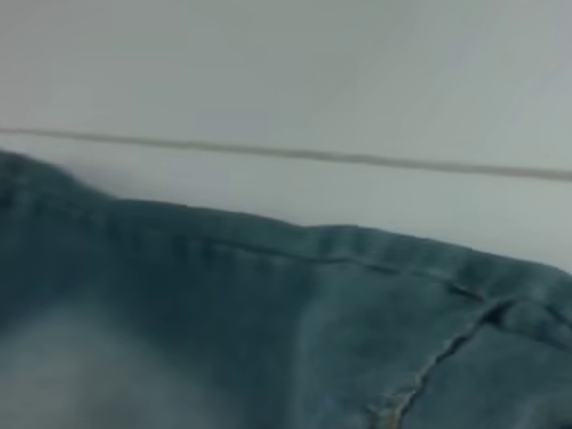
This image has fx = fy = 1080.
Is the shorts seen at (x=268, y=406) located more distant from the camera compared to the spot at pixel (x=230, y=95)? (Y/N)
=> N
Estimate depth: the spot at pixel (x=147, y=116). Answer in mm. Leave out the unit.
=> 583
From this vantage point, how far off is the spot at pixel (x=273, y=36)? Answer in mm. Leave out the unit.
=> 577
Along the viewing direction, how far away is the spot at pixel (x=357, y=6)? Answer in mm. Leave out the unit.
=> 559
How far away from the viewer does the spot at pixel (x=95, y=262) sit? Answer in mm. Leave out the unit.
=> 518
